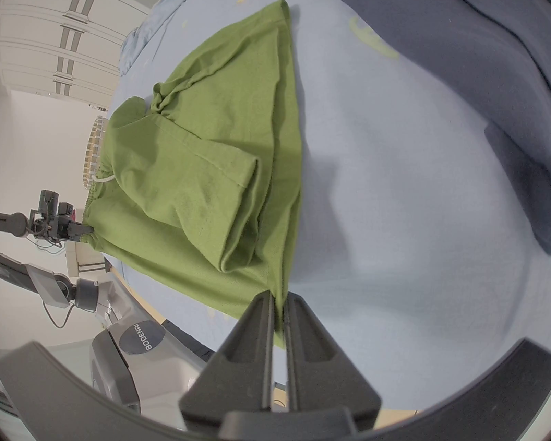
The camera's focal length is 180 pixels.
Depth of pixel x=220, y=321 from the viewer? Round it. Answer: 14 cm
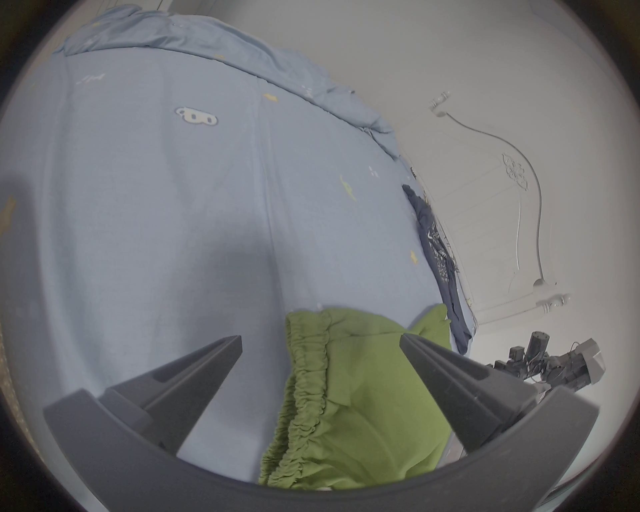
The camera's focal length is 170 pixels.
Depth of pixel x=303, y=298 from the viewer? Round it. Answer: 15 cm
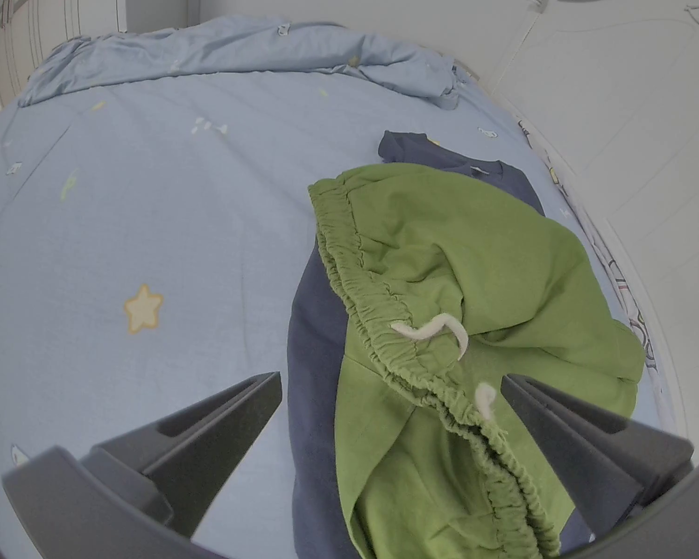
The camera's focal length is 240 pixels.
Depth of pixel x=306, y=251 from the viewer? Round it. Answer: 20 cm
